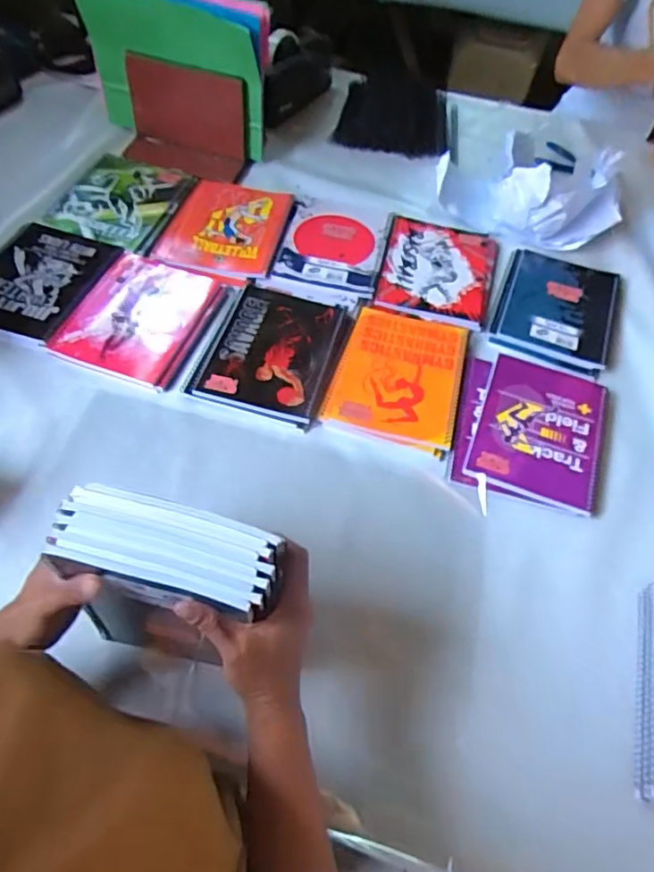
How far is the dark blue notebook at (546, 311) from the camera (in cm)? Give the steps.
Edge pixels: (499, 296), (614, 327)
Physical size ≈ 16.9 cm
Size in the image = sqrt((614 - 499)^2 + (327 - 296)^2) = 119 px
Focal length ≈ 580 px
Distance from the camera = focal length * physical size / size in the image = 580 * 16.9 / 119 = 82.4 cm
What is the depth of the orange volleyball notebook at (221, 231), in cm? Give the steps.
Edge pixels: (172, 217), (279, 244)
Physical size ≈ 16.3 cm
Size in the image = sqrt((279 - 172)^2 + (244 - 217)^2) = 110 px
Distance from the camera = focal length * physical size / size in the image = 580 * 16.3 / 110 = 85.9 cm
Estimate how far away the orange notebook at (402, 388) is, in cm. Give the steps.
Edge pixels: (337, 363), (459, 394)
Physical size ≈ 16.0 cm
Size in the image = sqrt((459 - 337)^2 + (394 - 363)^2) = 126 px
Distance from the camera = focal length * physical size / size in the image = 580 * 16.0 / 126 = 73.7 cm
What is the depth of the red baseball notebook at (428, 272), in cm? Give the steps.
Edge pixels: (382, 261), (492, 287)
Physical size ≈ 16.5 cm
Size in the image = sqrt((492 - 382)^2 + (287 - 261)^2) = 113 px
Distance from the camera = focal length * physical size / size in the image = 580 * 16.5 / 113 = 84.7 cm
